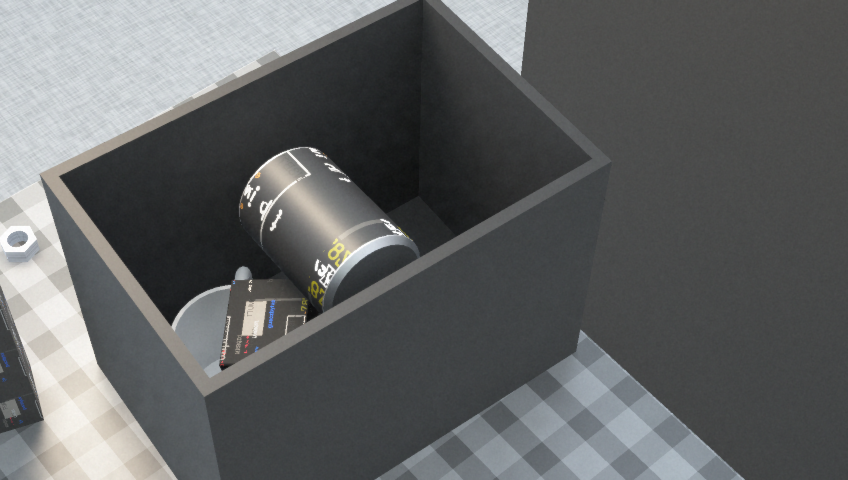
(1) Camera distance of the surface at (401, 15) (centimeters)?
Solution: 98.3cm
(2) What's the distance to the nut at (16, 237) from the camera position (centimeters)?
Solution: 111.9cm
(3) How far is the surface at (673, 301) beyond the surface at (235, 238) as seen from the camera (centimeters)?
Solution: 56.5cm
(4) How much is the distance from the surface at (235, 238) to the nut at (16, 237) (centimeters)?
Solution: 20.1cm
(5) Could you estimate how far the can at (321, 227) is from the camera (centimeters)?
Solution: 87.5cm
